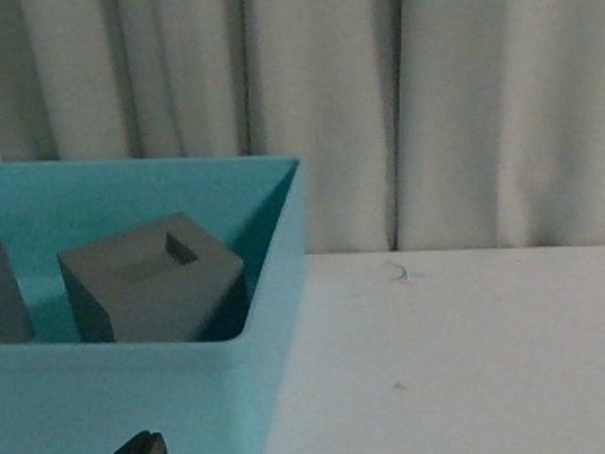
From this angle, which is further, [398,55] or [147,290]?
[398,55]

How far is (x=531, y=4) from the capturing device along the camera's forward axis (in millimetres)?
545

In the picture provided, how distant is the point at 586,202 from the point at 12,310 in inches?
17.76

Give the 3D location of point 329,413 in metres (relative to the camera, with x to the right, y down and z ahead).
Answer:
(0.018, 0.120, 0.498)

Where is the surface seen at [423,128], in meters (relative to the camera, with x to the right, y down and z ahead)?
(0.094, -0.076, 0.599)

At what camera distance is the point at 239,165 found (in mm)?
601

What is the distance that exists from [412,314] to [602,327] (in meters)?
0.140

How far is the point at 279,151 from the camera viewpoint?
61.8 centimetres

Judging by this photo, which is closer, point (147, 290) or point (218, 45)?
point (147, 290)

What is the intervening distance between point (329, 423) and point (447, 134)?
0.799 feet

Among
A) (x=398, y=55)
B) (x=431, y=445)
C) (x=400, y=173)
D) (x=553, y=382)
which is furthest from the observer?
(x=400, y=173)

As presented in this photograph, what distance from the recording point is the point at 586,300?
0.579m

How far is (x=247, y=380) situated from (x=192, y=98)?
260mm

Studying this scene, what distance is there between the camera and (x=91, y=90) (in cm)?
61.0

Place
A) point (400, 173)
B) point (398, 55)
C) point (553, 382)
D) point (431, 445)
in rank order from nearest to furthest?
point (431, 445)
point (553, 382)
point (398, 55)
point (400, 173)

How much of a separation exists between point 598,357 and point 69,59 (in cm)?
43.5

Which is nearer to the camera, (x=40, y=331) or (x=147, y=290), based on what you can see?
(x=147, y=290)

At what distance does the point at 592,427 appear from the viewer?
1.523 ft

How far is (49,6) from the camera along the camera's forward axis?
0.571 m

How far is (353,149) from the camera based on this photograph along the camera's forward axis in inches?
24.48

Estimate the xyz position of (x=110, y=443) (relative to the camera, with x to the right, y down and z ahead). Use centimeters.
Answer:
(-10.7, 12.2, 44.6)

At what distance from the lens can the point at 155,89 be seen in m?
0.602

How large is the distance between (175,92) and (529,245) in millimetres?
318
